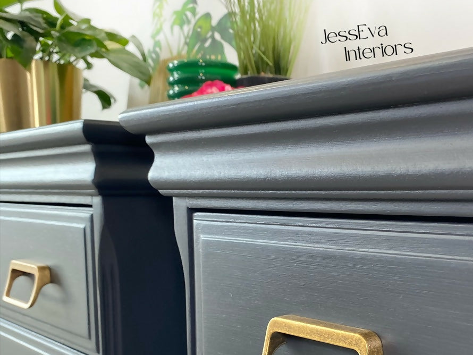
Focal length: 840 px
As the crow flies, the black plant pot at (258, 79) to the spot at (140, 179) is 1.1 feet.
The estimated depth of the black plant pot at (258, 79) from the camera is 4.8 feet.
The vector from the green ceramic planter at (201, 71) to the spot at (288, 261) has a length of 2.2 feet.
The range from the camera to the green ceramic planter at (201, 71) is 5.0 feet.
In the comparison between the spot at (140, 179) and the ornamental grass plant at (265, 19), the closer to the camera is the spot at (140, 179).
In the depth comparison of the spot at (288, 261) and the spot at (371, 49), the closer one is the spot at (288, 261).
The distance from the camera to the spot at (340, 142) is 2.9 feet.
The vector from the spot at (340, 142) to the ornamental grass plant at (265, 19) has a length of 2.3 feet.
